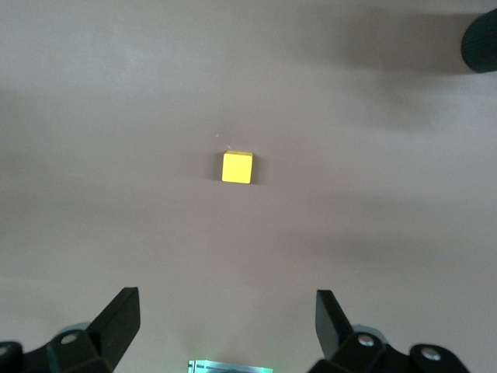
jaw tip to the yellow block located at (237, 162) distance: 15 in
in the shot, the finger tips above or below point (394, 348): above
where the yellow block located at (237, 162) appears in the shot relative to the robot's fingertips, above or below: above
